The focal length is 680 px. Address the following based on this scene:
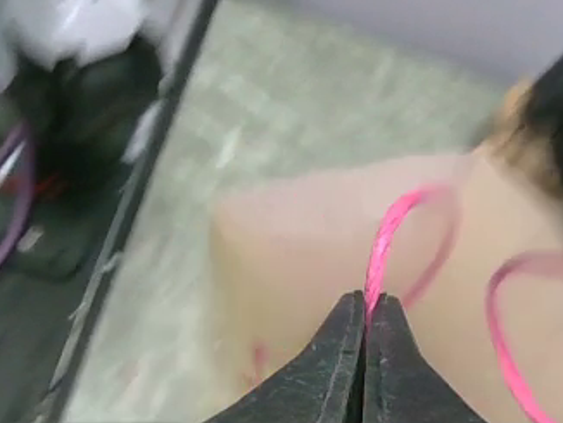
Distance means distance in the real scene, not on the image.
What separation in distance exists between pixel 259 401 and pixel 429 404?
22 millimetres

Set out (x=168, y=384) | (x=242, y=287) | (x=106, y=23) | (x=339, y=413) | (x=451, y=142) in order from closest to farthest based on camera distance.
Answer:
(x=339, y=413), (x=106, y=23), (x=168, y=384), (x=242, y=287), (x=451, y=142)

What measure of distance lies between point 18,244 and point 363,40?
402mm

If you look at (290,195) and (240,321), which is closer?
(240,321)

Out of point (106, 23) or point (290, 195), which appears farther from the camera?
point (290, 195)

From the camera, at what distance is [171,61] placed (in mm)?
638

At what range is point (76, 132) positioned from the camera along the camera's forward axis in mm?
461

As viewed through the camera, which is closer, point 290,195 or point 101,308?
point 101,308

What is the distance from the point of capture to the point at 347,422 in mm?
78

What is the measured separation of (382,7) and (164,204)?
347 millimetres

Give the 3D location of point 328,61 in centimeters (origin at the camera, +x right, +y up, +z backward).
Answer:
(4.9, 15.2, -69.3)

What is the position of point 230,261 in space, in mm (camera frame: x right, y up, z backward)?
(-38, -39, -545)

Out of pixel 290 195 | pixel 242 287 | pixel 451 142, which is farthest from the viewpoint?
pixel 451 142

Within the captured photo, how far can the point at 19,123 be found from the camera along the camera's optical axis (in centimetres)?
55.7

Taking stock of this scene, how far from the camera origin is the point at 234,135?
2.014 feet

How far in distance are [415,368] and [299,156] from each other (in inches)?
20.70

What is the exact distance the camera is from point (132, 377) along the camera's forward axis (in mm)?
480

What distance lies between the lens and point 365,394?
0.296ft

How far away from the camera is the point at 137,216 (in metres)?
0.548

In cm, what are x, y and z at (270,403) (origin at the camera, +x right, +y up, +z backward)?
(-0.1, -2.4, -8.7)

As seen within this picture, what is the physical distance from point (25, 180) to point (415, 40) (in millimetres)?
448

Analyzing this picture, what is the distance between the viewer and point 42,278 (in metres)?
0.503

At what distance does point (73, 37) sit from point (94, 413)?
0.237 meters
